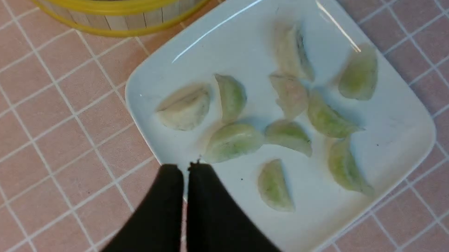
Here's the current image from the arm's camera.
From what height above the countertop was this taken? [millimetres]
Around 417 millimeters.
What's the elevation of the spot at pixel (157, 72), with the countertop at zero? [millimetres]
Around 15 millimeters.
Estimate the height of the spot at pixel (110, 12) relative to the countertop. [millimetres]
Around 65 millimeters.
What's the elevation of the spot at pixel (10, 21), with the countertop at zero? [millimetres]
Around 0 millimeters.
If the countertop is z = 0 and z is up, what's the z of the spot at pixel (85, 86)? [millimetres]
Around 0 millimeters.
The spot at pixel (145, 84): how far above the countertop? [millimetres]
Around 17 millimeters.
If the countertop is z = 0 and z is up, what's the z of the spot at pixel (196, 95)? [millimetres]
Around 24 millimeters.
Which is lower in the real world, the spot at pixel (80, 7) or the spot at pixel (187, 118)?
The spot at pixel (187, 118).
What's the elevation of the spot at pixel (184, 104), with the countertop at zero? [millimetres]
Around 28 millimeters.
